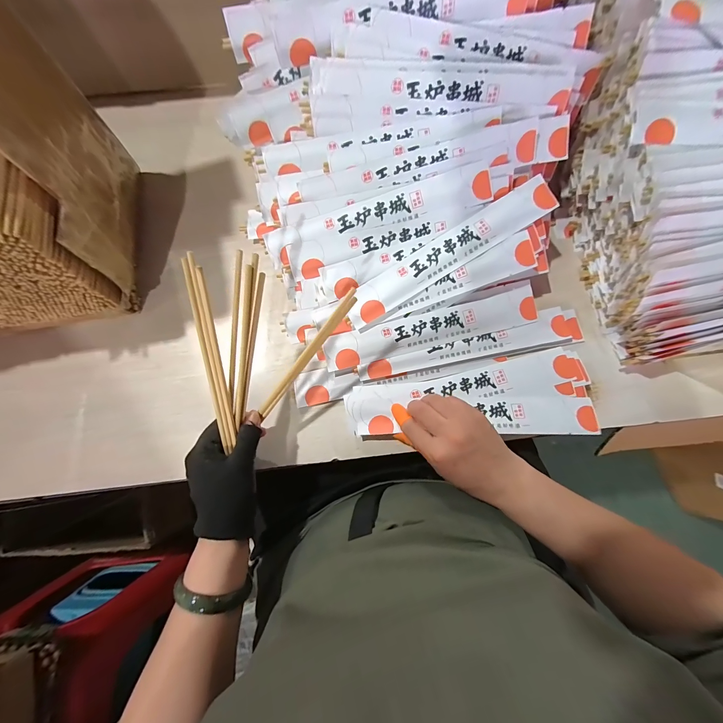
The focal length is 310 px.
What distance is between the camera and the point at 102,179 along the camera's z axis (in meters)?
0.382

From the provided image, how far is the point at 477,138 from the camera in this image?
34.8cm

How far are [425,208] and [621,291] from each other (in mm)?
256

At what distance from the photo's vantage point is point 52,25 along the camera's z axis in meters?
0.416

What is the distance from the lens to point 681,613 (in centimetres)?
25.0

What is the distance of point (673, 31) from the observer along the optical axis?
0.319m

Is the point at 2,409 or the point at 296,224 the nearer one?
the point at 296,224

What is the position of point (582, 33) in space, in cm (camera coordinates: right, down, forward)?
(25.3, -37.4, 35.1)

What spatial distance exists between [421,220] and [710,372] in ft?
1.406

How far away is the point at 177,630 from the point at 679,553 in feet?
1.461

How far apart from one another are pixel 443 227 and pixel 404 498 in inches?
12.75

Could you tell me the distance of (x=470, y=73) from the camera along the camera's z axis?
34.1cm

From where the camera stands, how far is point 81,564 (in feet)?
2.439

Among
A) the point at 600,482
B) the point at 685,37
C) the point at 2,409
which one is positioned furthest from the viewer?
the point at 600,482

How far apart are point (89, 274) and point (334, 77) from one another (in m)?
0.354

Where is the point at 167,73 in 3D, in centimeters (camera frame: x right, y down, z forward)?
(-33.0, -48.9, 52.3)

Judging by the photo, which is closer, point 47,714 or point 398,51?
point 398,51

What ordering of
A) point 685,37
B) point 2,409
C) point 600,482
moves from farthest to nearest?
point 600,482
point 2,409
point 685,37

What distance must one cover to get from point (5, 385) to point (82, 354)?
113 millimetres

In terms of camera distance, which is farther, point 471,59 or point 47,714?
point 47,714

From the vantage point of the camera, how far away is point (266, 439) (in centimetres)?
39.2

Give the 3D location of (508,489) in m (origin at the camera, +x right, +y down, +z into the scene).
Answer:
(0.145, 0.126, 0.304)

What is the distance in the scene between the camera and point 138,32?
0.474 metres
